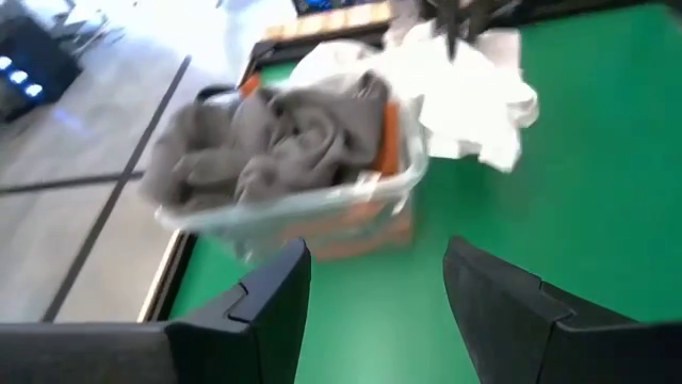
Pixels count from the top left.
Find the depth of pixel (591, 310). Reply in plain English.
The z-distance from the camera to pixel (591, 310) is 0.061 m.

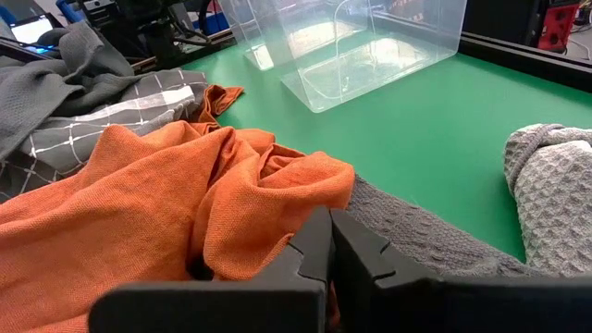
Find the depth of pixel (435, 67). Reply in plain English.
The z-distance from the camera to pixel (435, 67) is 0.395 m.

